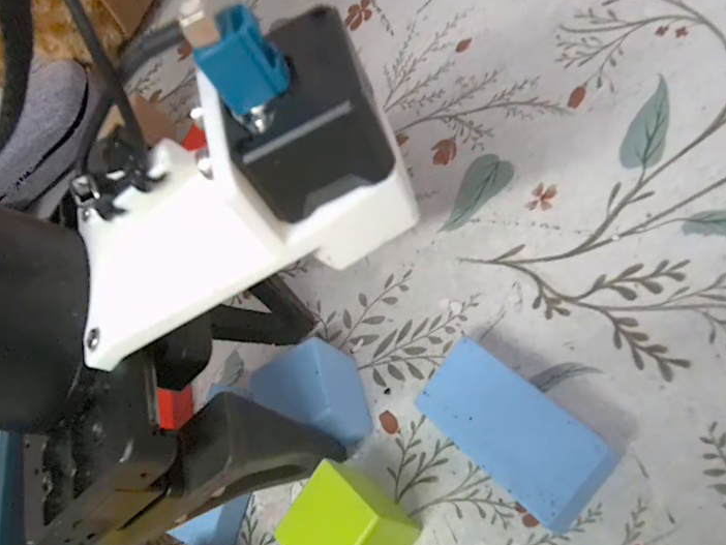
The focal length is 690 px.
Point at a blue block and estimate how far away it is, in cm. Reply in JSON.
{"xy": [494, 415], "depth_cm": 21.8}
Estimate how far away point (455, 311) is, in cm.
25.4
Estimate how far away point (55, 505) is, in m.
0.201
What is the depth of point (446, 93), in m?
0.288
